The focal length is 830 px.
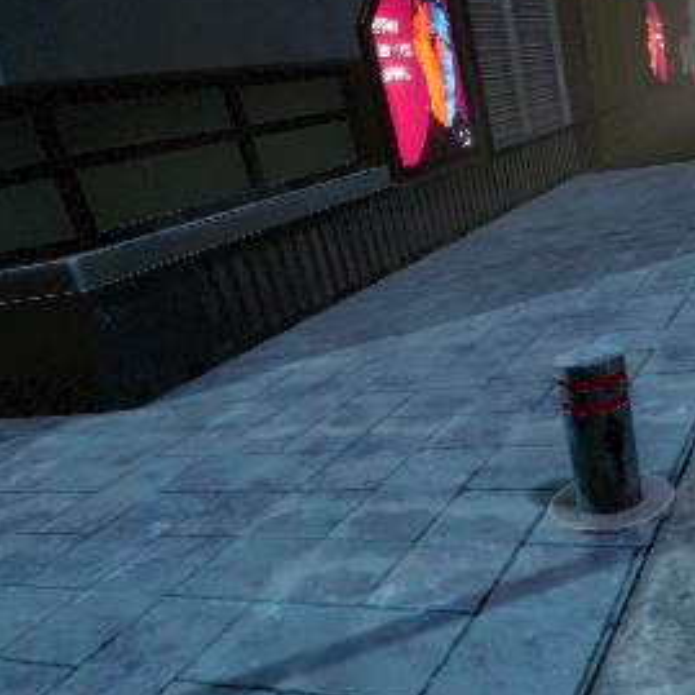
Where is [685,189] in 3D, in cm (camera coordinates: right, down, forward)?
(404, -185, 975)

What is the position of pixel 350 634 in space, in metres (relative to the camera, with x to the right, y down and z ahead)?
(0.01, 0.88, 2.46)

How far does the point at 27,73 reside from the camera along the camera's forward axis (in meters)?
5.69

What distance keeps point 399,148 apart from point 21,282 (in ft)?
14.3

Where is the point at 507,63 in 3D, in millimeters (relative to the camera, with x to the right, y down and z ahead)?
(2268, -3767, 11894)

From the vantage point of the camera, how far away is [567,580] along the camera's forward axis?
2.40 metres

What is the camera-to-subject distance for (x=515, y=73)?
1211cm

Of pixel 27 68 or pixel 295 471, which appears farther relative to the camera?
pixel 27 68

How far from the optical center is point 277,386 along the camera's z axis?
5596 mm

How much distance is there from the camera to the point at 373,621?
2489 millimetres

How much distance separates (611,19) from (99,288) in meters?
15.7

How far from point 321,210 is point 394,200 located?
133 centimetres

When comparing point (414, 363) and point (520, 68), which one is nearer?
point (414, 363)

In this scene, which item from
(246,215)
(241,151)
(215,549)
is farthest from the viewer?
(241,151)

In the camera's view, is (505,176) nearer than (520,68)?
Yes

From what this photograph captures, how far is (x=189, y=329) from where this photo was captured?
6.42 metres

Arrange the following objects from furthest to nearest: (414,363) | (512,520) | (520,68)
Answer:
1. (520,68)
2. (414,363)
3. (512,520)

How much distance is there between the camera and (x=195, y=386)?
6.17 metres

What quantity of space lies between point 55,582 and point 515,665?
2115 mm

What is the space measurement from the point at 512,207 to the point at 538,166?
4.37ft

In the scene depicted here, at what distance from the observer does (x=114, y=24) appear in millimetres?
6310

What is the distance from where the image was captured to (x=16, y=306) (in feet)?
20.1

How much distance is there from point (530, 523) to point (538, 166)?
10578 millimetres
